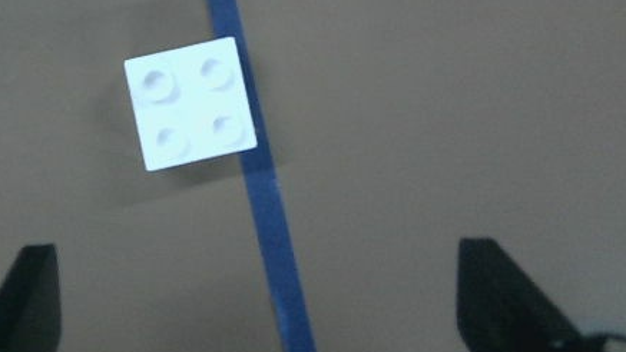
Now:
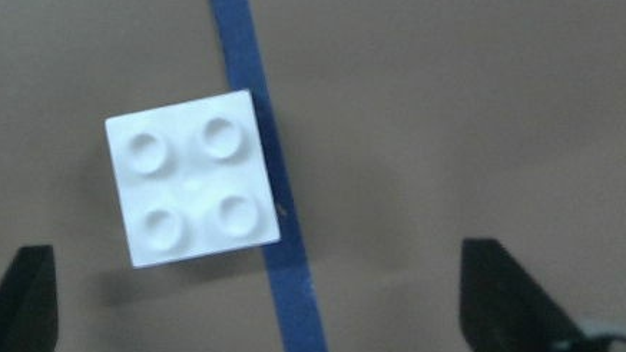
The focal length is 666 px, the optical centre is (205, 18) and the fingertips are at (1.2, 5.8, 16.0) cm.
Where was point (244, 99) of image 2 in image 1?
[229, 43]
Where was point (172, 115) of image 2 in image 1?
[176, 56]
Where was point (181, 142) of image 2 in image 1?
[183, 77]
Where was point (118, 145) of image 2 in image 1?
[134, 80]
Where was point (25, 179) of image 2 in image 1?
[50, 111]
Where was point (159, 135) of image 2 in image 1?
[167, 71]
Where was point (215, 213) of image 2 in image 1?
[209, 128]
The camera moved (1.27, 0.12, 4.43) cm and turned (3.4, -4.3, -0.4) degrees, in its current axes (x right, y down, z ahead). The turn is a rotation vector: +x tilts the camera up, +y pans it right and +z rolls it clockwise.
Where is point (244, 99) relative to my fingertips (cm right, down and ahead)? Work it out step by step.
In image 1: (229, 43)
Lens distortion: small
With the camera's turn undone = (229, 43) rotated by (-3.4, 4.3, 0.4) degrees = (279, 83)
Shift in x = 279 - 244 = 35 px
Pixels from centre = 279 - 205 = 74 px
Depth = (focal length * move right - pixels from centre * move ahead) / shift = (666 * 1.27 - 74 * 4.43) / 35 = (845.82 - 327.82) / 35 = 518 / 35 = 14.8 cm
Right of the camera = (x - centre x) * depth / focal length = (244 - 205) * 14.8 / 666 = 0.9 cm
Down from the camera = (y - centre y) * depth / focal length = (99 - 18) * 14.8 / 666 = 1.8 cm
From the fingertips = (right, down, depth) - fingertips = (0.9, 1.8, 14.8) - (1.2, 5.8, 16.0) = (-0.3, -4.0, -1.2) cm
Would the fingertips close on that exact spot? no
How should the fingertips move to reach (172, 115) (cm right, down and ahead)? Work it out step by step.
In image 1: (176, 56)
Lens distortion: small
With the camera's turn undone = (176, 56) rotated by (-3.4, 4.3, 0.4) degrees = (226, 96)
Shift in x = 226 - 172 = 54 px
Pixels from centre = 226 - 205 = 21 px
Depth = (focal length * move right - pixels from centre * move ahead) / shift = (666 * 1.27 - 21 * 4.43) / 54 = (845.82 - 93.03) / 54 = 752.79 / 54 = 13.9 cm
Right of the camera = (x - centre x) * depth / focal length = (172 - 205) * 13.9 / 666 = -0.7 cm
Down from the camera = (y - centre y) * depth / focal length = (115 - 18) * 13.9 / 666 = 2.0 cm
From the fingertips = (right, down, depth) - fingertips = (-0.7, 2.0, 13.9) - (1.2, 5.8, 16.0) = (-1.9, -3.8, -2.1) cm
Would the fingertips close on that exact spot? no
